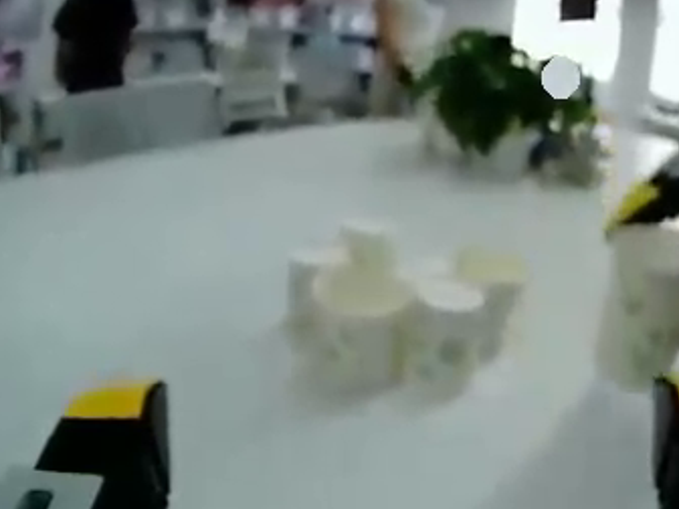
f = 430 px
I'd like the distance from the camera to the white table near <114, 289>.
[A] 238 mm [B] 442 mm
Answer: [B] 442 mm
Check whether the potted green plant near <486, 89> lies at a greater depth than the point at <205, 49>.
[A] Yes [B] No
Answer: [B] No
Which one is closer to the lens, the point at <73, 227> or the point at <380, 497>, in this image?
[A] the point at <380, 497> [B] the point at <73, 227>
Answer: [A] the point at <380, 497>
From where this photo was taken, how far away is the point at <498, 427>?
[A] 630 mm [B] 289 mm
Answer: [B] 289 mm
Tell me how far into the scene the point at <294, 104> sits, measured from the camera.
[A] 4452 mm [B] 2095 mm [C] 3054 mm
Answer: [C] 3054 mm
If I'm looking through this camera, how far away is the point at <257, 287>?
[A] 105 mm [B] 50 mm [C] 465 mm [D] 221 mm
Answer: [C] 465 mm
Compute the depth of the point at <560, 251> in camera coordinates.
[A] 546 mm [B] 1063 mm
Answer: [A] 546 mm
